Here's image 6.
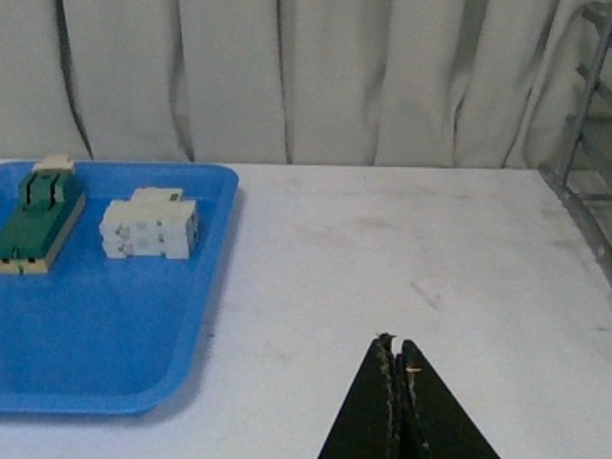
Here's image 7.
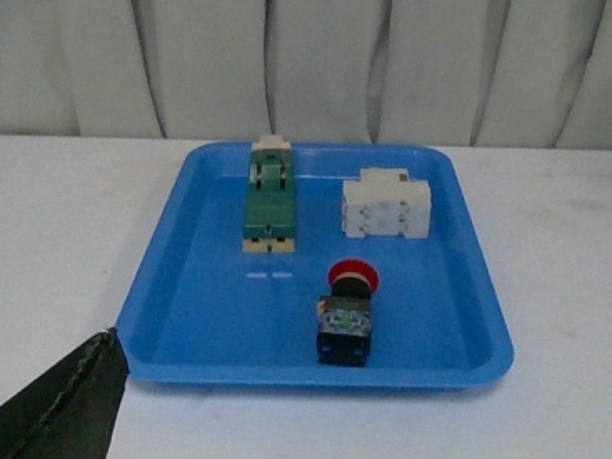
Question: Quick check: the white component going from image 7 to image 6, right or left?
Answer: left

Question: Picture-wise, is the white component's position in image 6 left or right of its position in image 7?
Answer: left

